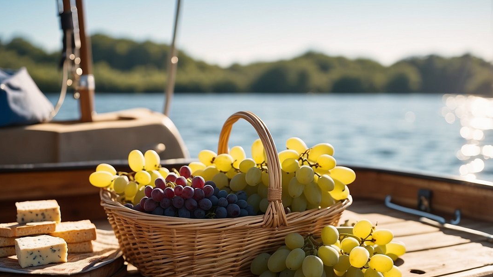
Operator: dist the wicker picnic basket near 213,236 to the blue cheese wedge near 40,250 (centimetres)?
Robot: 21.5 centimetres
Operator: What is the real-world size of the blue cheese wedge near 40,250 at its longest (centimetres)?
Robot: 6.5 centimetres
